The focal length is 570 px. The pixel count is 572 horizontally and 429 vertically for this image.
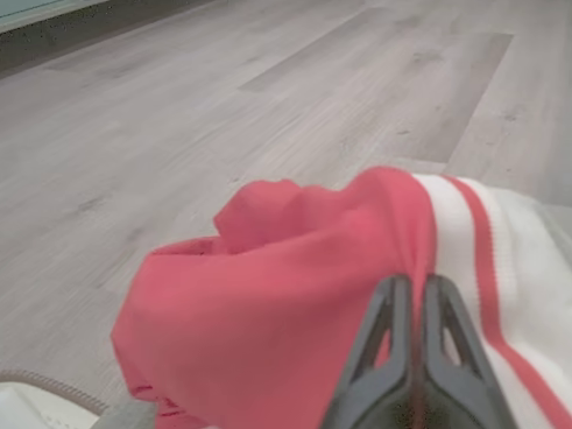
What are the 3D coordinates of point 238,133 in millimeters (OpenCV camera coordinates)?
(-114, -208, 1539)

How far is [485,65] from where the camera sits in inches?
74.61

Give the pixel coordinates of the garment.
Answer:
(275, 325)

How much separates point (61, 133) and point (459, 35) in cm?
150.2

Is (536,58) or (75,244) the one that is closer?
(75,244)

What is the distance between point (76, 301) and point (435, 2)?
241.8 centimetres

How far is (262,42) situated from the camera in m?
2.283

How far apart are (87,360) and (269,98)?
1.050 metres

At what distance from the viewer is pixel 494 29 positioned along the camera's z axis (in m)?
2.330

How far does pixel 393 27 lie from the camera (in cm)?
239.2

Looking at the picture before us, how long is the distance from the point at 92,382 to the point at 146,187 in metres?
0.566

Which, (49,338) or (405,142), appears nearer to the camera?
(49,338)

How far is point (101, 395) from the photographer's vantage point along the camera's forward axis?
828mm

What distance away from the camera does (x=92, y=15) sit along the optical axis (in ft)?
9.314

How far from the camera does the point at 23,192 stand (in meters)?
1.371

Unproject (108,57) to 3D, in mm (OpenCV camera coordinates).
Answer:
(-614, -559, 2240)

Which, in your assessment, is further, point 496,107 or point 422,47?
point 422,47

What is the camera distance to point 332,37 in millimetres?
2299
